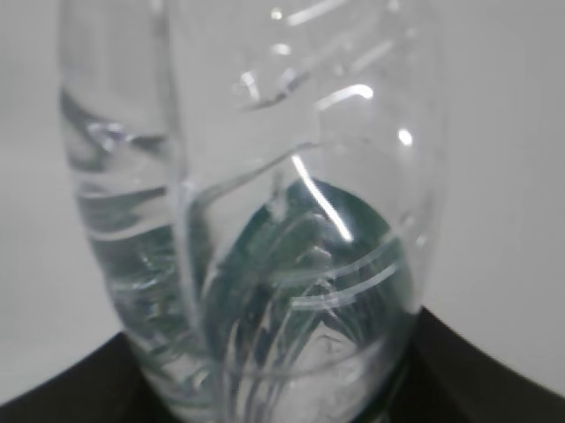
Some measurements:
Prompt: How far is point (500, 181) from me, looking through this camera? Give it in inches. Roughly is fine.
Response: 15 in.

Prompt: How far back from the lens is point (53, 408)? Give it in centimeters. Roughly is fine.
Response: 6 cm.

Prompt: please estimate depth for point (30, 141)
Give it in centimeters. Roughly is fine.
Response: 26 cm.

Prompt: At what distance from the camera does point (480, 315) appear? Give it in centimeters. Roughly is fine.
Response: 39 cm.

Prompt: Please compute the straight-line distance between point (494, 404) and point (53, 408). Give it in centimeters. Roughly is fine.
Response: 6 cm.

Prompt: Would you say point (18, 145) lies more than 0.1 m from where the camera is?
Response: Yes.

